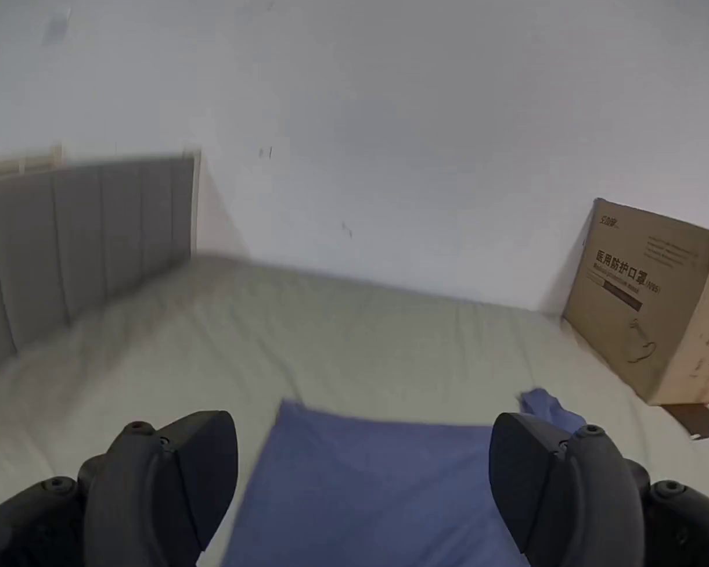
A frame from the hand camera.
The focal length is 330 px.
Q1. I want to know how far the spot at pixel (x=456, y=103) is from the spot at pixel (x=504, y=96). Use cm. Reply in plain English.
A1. The distance of the spot at pixel (x=456, y=103) from the spot at pixel (x=504, y=96) is about 18.0 centimeters.

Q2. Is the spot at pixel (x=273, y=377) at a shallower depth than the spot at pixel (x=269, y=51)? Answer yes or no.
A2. Yes.

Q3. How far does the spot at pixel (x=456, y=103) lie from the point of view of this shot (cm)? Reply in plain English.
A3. The depth at the spot at pixel (x=456, y=103) is 97.1 centimeters.

